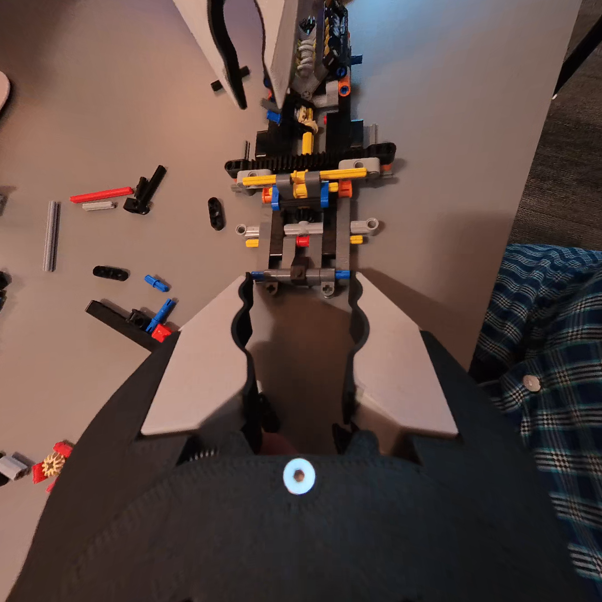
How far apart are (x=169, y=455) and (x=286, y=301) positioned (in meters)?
0.107

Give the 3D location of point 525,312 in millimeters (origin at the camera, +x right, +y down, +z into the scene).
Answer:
(185, 10, 208)

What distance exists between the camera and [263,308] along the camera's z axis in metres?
0.156

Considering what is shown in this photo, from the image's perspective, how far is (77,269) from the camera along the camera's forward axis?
17.7cm

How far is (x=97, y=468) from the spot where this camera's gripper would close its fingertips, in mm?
119

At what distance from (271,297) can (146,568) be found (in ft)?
0.412

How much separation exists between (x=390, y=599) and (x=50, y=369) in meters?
0.216

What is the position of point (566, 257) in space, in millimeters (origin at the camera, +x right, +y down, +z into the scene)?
(256, -42, 244)

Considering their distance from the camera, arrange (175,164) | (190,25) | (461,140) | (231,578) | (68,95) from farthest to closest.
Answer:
(68,95), (175,164), (461,140), (190,25), (231,578)

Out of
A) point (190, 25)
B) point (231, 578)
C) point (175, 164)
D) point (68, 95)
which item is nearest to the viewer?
point (231, 578)

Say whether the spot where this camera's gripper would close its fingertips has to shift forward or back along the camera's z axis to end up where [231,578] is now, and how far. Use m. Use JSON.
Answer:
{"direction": "back", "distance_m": 0.114}

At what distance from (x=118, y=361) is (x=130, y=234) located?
3.46 inches

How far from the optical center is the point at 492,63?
0.172 m

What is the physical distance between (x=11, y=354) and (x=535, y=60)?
401mm

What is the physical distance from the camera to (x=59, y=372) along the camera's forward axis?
16.2cm

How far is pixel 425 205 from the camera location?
15.7cm

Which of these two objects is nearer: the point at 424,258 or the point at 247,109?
the point at 424,258

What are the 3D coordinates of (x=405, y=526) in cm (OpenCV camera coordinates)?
(1.8, 3.8, 4.3)

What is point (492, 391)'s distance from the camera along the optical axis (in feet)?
0.590

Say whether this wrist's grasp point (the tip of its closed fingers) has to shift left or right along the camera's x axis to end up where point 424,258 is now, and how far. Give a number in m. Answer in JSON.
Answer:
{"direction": "right", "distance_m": 0.073}

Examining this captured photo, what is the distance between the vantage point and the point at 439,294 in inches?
5.72

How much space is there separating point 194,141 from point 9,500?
256mm

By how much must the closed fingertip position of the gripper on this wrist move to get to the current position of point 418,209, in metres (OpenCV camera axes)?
(0.073, -0.041, 0.005)

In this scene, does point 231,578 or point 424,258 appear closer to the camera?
point 231,578

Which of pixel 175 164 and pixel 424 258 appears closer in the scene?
pixel 424 258

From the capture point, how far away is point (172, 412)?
0.065m

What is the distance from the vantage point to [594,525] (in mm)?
117
